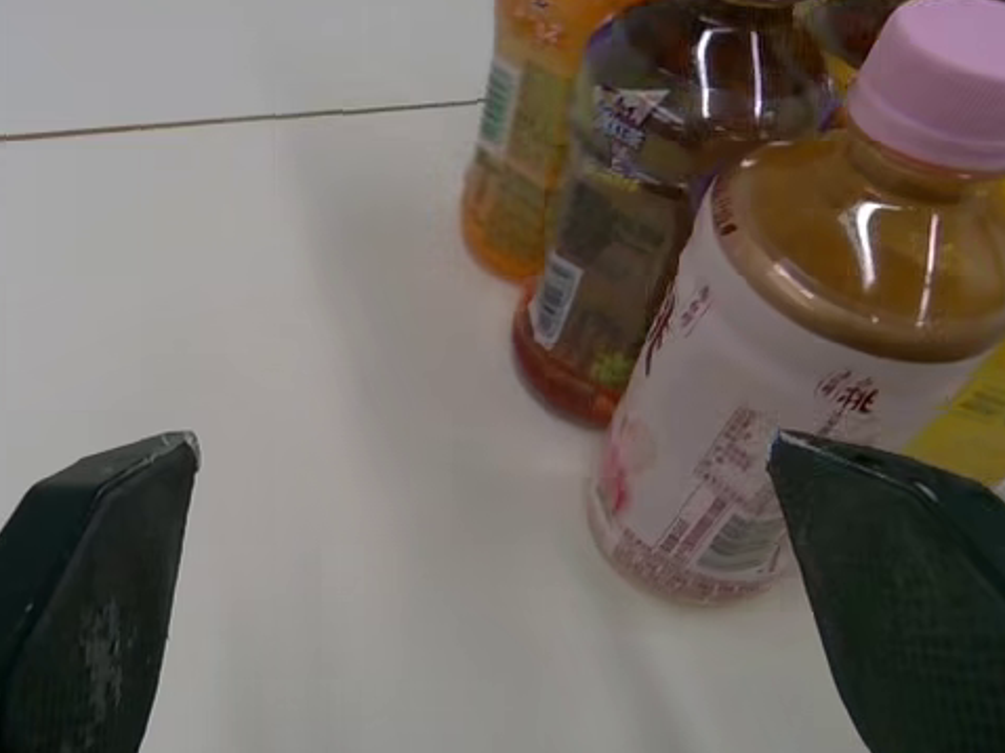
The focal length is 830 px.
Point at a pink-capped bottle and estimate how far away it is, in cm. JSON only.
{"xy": [810, 333], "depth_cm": 14.7}
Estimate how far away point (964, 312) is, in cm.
14.2
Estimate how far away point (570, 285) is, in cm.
22.9
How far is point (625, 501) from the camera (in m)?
0.212
